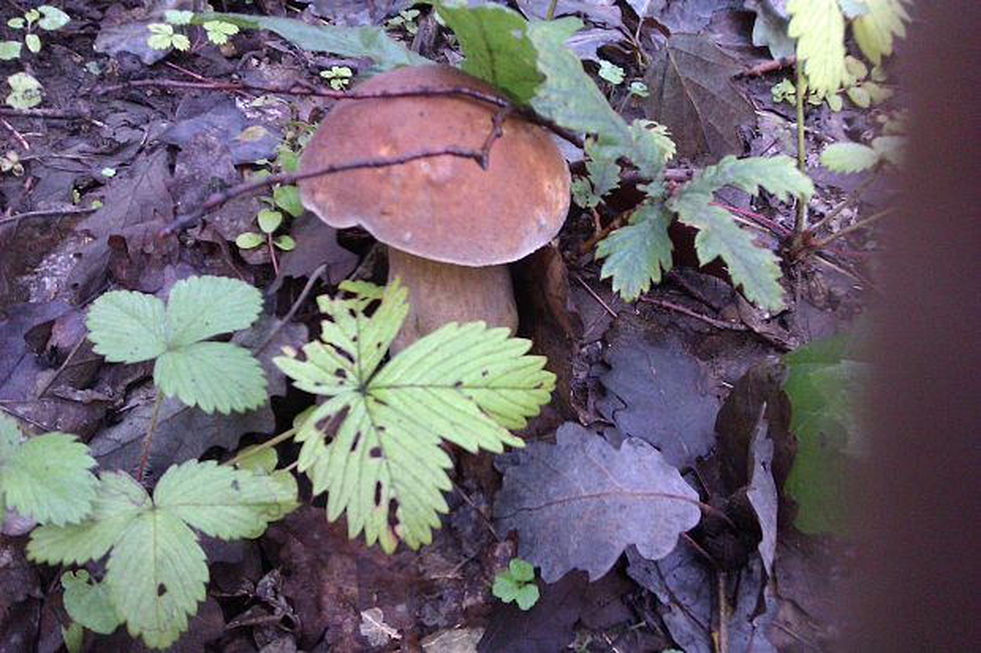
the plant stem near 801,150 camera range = 48.1 cm
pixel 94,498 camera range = 32.9 cm
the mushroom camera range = 34.5 cm
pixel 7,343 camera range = 41.6 cm
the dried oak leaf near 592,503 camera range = 36.2 cm
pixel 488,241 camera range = 35.2 cm
